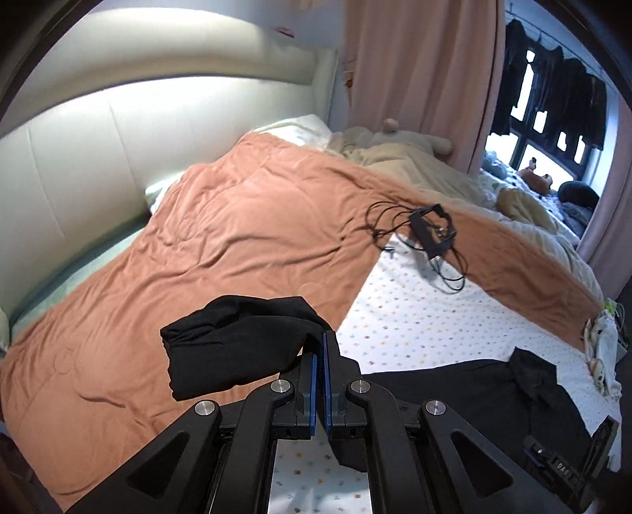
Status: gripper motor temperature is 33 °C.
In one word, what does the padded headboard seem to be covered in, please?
Leather

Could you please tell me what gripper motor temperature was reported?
It's 33 °C.

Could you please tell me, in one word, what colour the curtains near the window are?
Pink

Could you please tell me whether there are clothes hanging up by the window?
Yes, there are.

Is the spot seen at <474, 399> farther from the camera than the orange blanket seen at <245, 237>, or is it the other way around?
the orange blanket

